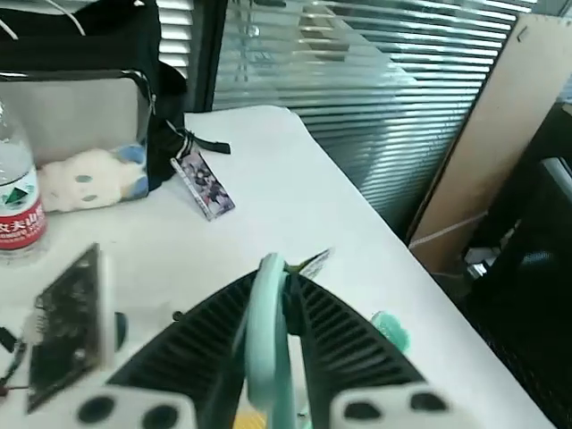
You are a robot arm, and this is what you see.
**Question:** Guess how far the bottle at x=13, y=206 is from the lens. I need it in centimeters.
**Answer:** roughly 37.8cm

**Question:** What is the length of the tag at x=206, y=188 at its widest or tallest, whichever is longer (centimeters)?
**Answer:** roughly 9.9cm

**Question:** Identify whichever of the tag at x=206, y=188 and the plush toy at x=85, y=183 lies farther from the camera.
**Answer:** the tag

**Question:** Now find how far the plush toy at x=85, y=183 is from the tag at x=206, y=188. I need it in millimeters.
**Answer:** roughly 149mm

